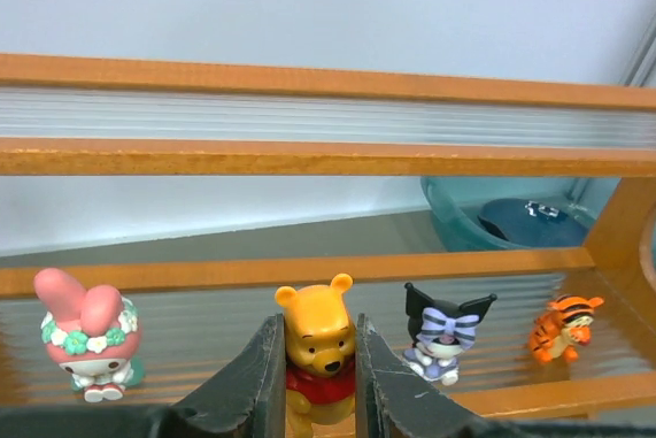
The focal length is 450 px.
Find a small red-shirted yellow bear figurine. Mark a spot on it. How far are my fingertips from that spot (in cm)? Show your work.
Where the fingertips would meet: pixel (322, 328), depth: about 14.9 cm
Small red-shirted yellow bear figurine: pixel (319, 327), depth: about 12.9 cm
Forward = object depth - fingertip depth = 12.9 - 14.9 = -2.0 cm
Right of the fingertips: about -0.1 cm
Down from the fingertips: about -0.3 cm
Distance = sqrt(forward^2 + right^2 + down^2) = sqrt((-2.0)^2 + (-0.1)^2 + (-0.3)^2) = 2.0 cm
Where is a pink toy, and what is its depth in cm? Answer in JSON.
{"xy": [90, 328], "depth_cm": 20.2}
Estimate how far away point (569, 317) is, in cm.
26.4
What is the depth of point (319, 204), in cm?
68.6
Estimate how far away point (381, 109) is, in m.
0.239
